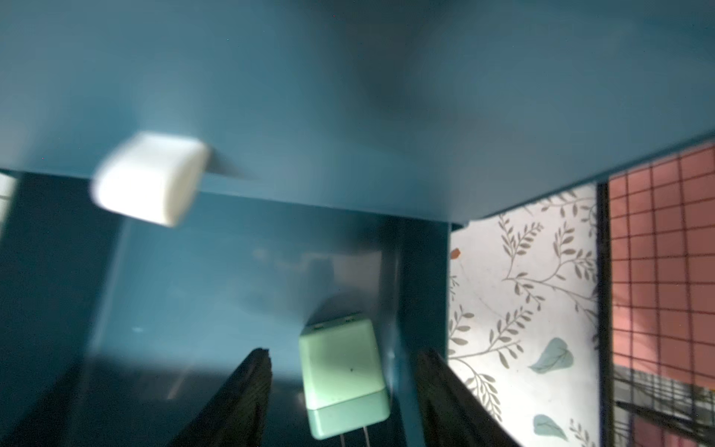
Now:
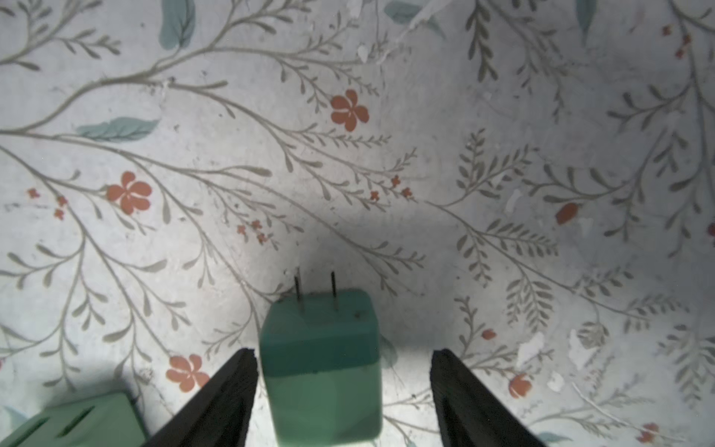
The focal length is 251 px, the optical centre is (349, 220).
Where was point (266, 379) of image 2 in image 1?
on the gripper
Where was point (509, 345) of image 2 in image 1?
out of view
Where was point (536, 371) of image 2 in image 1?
out of view
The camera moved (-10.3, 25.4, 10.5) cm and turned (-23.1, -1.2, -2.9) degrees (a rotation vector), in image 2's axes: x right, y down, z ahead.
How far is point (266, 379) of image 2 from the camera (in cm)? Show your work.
In image 1: it moves with the camera, so can't triangulate
Depth: about 8.2 cm
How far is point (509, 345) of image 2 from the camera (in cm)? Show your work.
In image 1: out of view, so can't triangulate
Depth: about 11.9 cm
